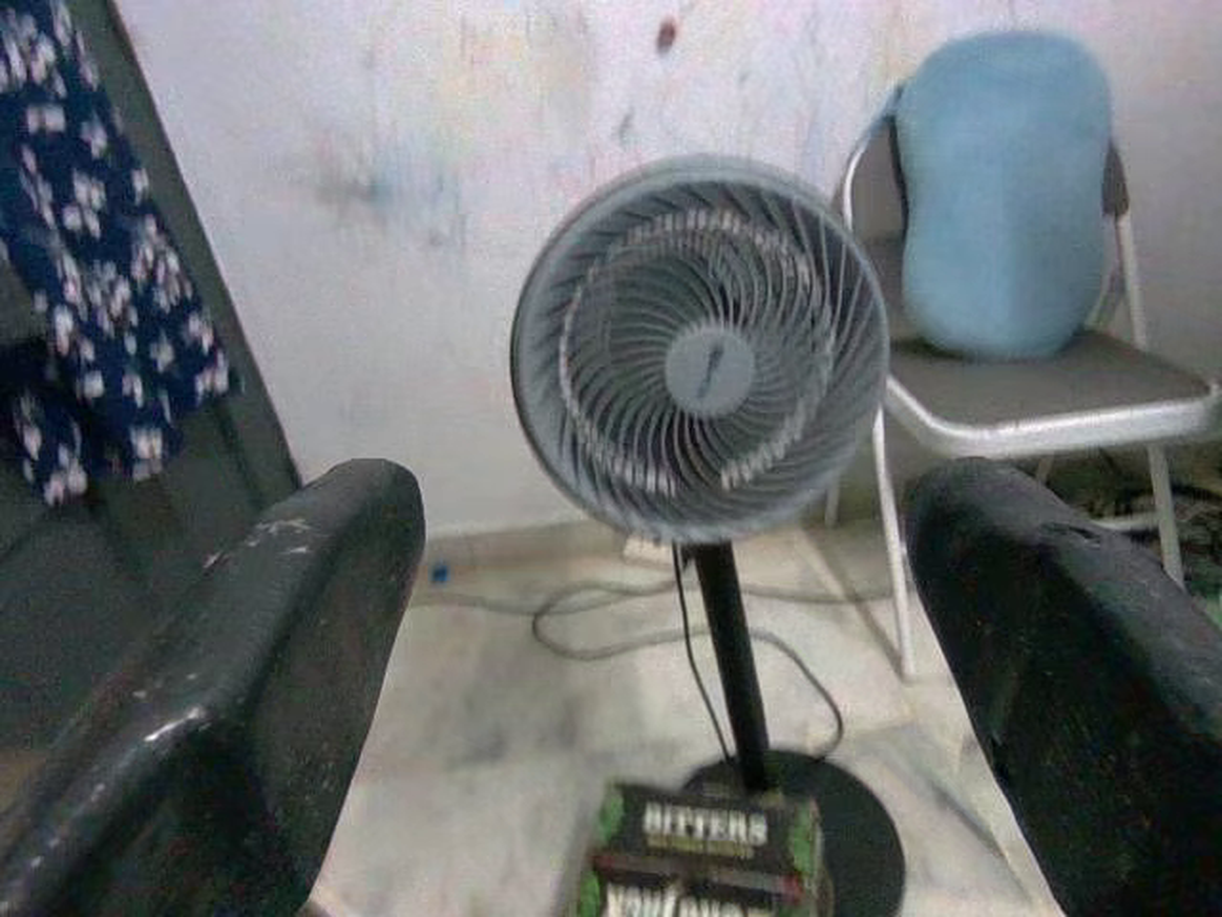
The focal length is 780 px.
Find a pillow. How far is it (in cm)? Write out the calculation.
Position in the image: (1003, 119)
Opposite edges: (907, 195), (1100, 195)
Span in the image = 1100 − 907 = 193 px
Real span ≈ 25.4 cm
Distance = focal length × real span / span in the image = 780 × 25.4 / 193 = 102.7 cm
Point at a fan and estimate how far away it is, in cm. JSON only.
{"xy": [697, 354], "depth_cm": 51.2}
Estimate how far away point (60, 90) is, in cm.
81.0
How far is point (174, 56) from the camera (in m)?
1.040
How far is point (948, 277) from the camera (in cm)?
105.4
